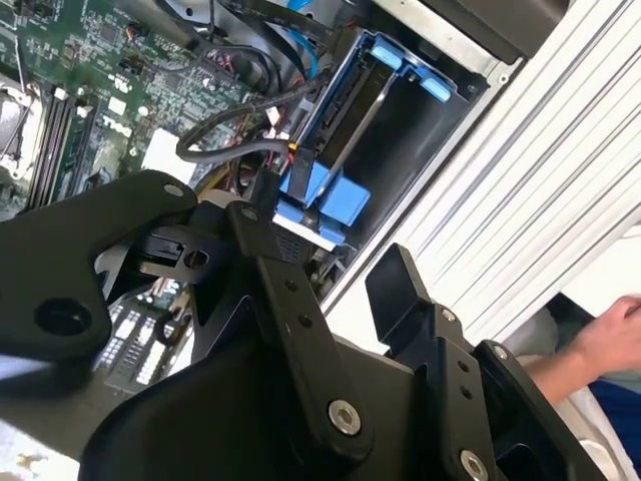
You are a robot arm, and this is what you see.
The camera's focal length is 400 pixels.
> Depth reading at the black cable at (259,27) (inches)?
Approx. 9 inches
